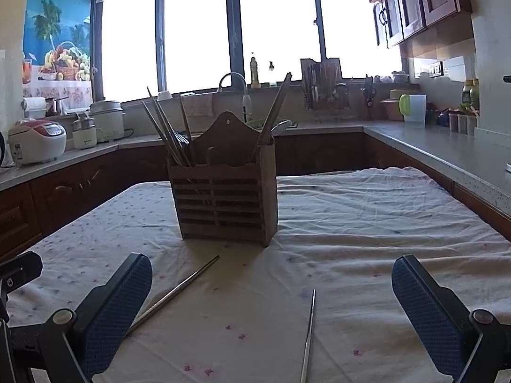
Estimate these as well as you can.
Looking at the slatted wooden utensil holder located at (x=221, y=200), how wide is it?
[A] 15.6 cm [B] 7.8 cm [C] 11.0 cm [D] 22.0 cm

A

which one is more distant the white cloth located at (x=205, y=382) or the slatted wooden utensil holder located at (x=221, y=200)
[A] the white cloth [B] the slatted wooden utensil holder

B

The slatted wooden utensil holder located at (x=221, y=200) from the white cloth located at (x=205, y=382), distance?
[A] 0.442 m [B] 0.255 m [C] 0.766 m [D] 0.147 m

B

